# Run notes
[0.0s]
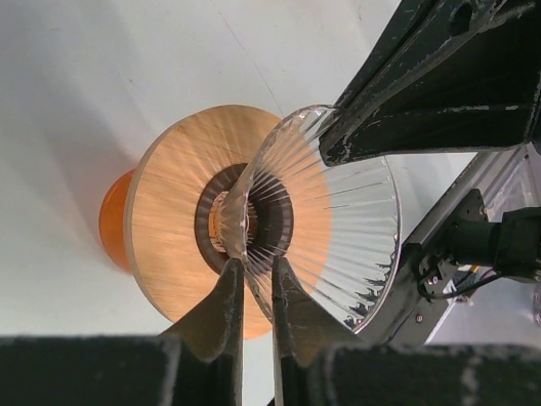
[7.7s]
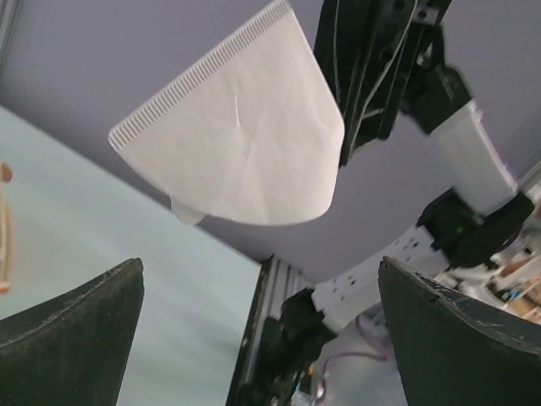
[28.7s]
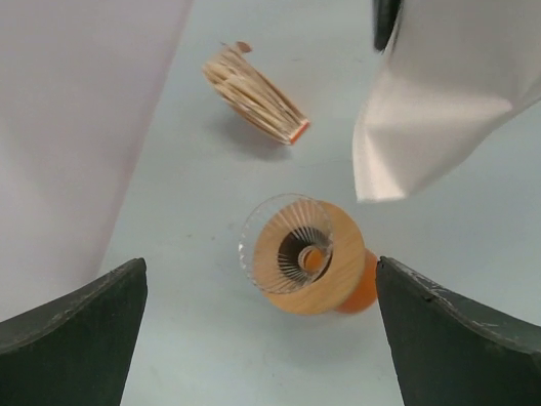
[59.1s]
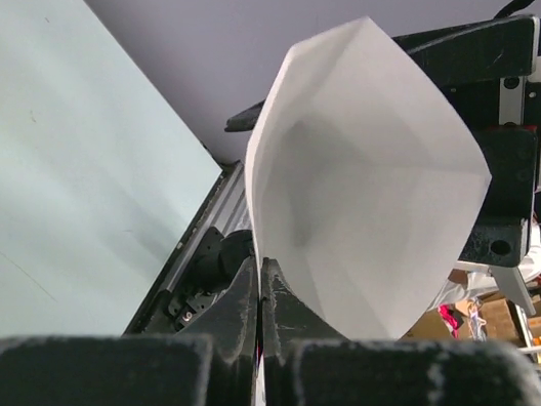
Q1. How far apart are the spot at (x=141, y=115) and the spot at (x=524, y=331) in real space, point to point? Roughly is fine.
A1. Around 4080mm.

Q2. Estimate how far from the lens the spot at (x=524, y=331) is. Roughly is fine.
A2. Around 3605mm.

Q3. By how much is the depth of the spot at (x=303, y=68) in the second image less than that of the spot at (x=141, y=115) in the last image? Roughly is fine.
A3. 492mm.

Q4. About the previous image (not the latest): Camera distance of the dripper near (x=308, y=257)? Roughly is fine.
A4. Around 428mm.

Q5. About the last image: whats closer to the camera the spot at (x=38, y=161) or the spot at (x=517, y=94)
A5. The spot at (x=517, y=94).

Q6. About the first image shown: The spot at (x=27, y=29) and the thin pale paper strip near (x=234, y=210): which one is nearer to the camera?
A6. The thin pale paper strip near (x=234, y=210).

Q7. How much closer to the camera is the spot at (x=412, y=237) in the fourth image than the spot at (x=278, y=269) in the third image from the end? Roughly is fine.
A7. 755mm.

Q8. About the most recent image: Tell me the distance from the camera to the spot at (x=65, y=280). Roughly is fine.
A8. Around 483mm.

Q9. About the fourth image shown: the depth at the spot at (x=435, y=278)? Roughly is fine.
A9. Around 160mm.

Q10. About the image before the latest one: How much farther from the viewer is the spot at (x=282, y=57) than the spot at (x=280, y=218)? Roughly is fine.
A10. Around 284mm.

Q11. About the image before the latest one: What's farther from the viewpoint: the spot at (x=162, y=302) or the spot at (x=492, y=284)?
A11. The spot at (x=162, y=302).

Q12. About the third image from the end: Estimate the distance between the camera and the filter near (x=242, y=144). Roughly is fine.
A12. Around 200mm.

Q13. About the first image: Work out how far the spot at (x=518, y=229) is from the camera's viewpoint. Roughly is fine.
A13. Around 488mm.

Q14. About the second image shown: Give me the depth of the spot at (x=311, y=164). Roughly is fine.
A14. Around 217mm.

